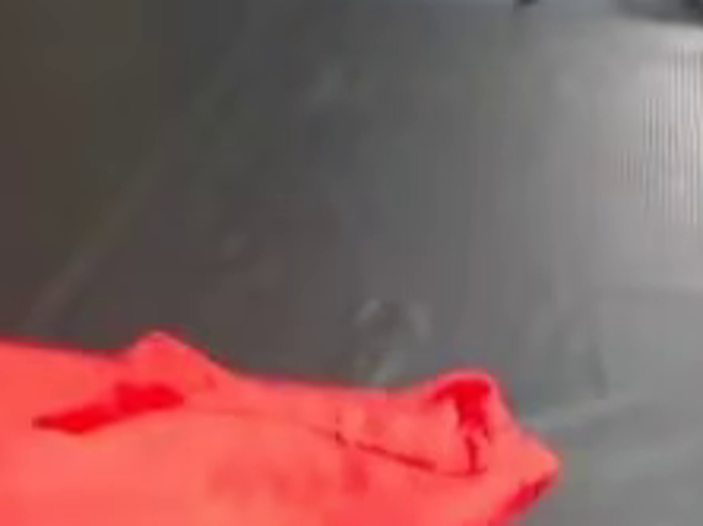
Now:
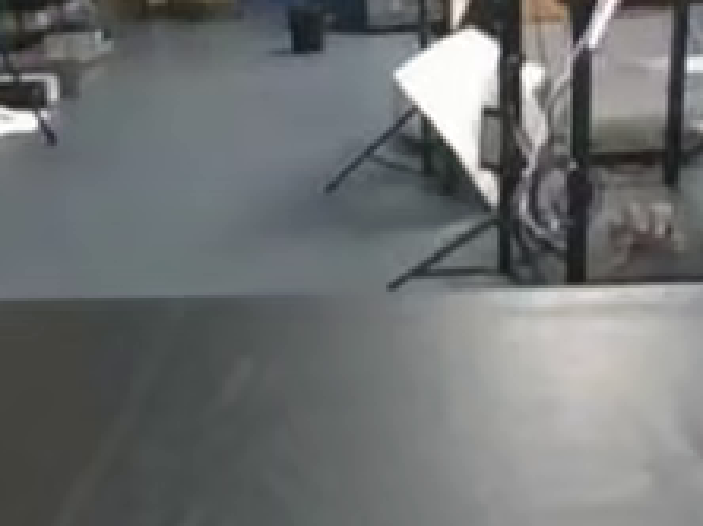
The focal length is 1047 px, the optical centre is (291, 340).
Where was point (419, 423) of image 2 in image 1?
[508, 168]
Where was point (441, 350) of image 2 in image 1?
[555, 87]
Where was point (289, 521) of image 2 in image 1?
[343, 256]
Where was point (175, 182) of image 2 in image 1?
out of view
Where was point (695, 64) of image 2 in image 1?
out of view
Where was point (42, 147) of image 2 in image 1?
out of view
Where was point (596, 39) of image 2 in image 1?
out of view
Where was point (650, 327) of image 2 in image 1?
out of view
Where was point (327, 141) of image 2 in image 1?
out of view
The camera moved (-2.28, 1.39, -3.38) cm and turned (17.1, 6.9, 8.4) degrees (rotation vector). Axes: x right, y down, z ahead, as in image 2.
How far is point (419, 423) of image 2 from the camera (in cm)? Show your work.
In image 1: (508, 168)
Lens distortion: small
Without the rotation = (508, 168) rotated by (-17.1, -6.9, -8.4) degrees = (374, 462)
Parallax in x = 374 - 419 = -45 px
Pixels from centre = 374 - 291 = 83 px
Depth = (focal length * move right - pixels from centre * move ahead) / parallax = (1047 * (-2.28) - 83 * (-3.38)) / (-45) = (-2387.16 - (-280.54)) / (-45) = -2106.62 / (-45) = 46.8 cm
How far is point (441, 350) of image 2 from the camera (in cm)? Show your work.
In image 1: (555, 87)
Lens distortion: small
Without the rotation = (555, 87) rotated by (-17.1, -6.9, -8.4) degrees = (403, 381)
Parallax in x = 403 - 441 = -38 px
Pixels from centre = 403 - 291 = 112 px
Depth = (focal length * move right - pixels from centre * move ahead) / parallax = (1047 * (-2.28) - 112 * (-3.38)) / (-38) = (-2387.16 - (-378.56)) / (-38) = -2008.6 / (-38) = 52.9 cm
